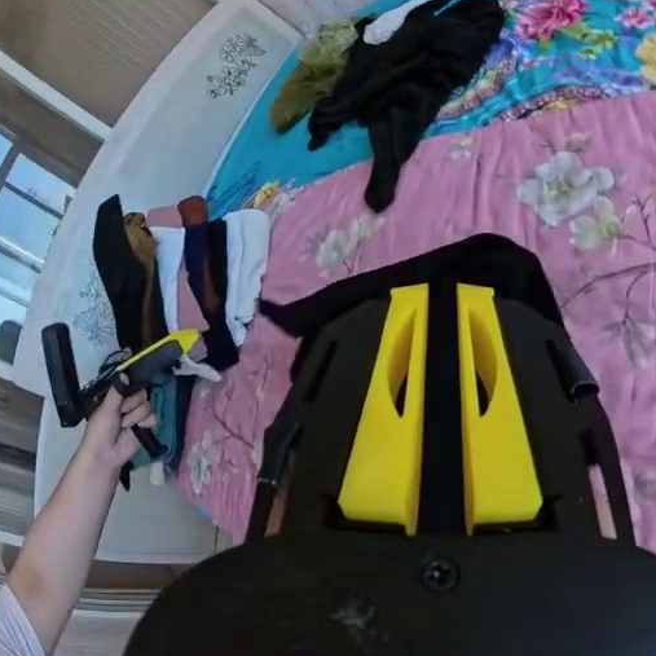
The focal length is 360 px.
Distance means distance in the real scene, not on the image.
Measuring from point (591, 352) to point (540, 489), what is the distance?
1.131ft

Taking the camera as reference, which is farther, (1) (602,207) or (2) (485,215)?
(2) (485,215)

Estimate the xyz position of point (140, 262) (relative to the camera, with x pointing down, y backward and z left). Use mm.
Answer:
(-115, -668, 368)

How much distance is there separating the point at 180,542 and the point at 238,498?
1.354 m

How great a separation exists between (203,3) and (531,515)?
2.275m

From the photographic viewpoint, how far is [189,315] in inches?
29.70

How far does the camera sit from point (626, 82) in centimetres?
32.8

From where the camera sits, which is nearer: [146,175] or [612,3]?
[612,3]

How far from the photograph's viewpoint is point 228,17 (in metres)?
1.346

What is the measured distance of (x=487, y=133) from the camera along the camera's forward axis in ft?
1.669

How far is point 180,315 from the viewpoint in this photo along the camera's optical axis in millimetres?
750

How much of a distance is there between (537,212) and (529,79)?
31.8 centimetres

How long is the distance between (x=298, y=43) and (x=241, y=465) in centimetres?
188.7

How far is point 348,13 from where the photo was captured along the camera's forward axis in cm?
134.9

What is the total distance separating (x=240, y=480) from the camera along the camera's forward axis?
710mm

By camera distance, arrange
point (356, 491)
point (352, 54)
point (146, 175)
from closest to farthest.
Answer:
point (356, 491) < point (352, 54) < point (146, 175)

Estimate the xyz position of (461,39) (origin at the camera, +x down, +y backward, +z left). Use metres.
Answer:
(-0.582, -0.547, -0.230)

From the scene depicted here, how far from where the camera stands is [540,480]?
58mm

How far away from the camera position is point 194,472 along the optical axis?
2.816ft

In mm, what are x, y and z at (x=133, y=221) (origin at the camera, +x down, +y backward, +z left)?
(-203, -708, 417)

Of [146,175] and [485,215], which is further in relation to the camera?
[146,175]

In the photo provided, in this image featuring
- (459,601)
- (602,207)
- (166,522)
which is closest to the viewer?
(459,601)

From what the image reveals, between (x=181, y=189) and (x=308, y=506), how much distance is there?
157.1 centimetres
